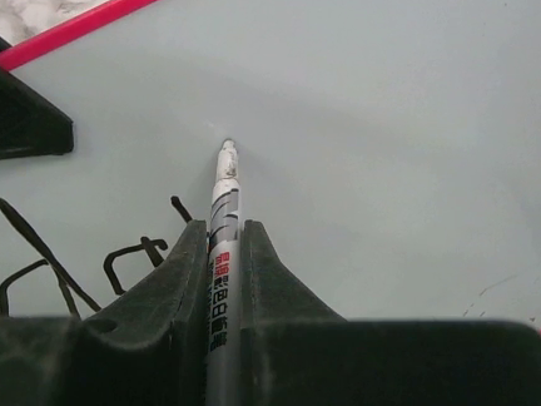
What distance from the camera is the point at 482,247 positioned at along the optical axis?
26.9 cm

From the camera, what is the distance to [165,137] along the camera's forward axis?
17.5cm

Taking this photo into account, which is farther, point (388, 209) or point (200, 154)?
point (388, 209)

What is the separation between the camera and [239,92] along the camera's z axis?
175 millimetres

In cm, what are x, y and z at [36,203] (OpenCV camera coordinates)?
(-8.4, 0.0, 17.3)

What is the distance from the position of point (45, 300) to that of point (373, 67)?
159 mm

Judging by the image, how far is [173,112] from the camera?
0.171 meters

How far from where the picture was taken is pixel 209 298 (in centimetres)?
10.8

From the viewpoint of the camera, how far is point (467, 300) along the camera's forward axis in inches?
11.44

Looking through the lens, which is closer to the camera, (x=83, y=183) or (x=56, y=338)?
(x=56, y=338)

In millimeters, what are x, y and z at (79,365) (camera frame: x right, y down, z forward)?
(-14, 12, 36)

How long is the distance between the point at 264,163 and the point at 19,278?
0.105 metres

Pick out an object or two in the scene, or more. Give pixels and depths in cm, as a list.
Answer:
- marker (223, 211): 14.8 cm

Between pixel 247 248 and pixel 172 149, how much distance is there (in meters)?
0.073

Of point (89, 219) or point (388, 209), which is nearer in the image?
point (89, 219)

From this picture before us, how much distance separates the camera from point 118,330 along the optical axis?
0.239ft

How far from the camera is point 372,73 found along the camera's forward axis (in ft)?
0.618

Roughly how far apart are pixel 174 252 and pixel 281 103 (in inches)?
3.32
